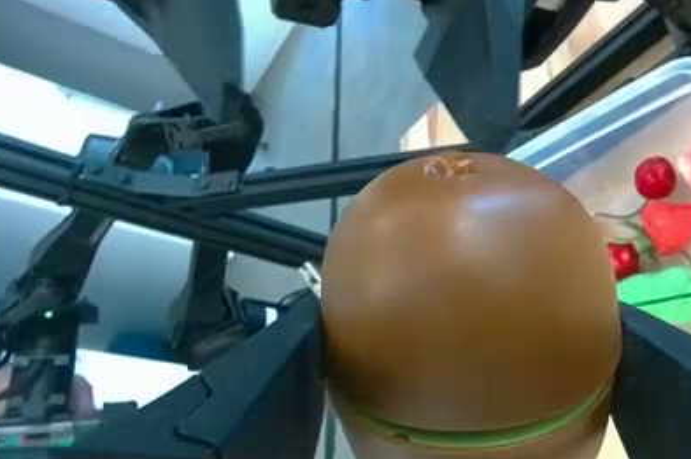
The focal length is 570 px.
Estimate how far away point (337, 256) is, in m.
0.09
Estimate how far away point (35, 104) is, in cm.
361.4
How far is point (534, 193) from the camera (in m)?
0.09
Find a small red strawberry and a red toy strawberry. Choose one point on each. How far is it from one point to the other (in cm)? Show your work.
Small red strawberry: pixel (655, 177), depth ≈ 33.3 cm
Red toy strawberry: pixel (674, 221), depth ≈ 31.5 cm
Gap in the image plane ≈ 2.6 cm
Depth gap = 33.3 − 31.5 = 1.8 cm
Straight-line distance = √(gap in the image plane² + depth gap²) = √(2.6² + 1.8²) = 3.2 cm
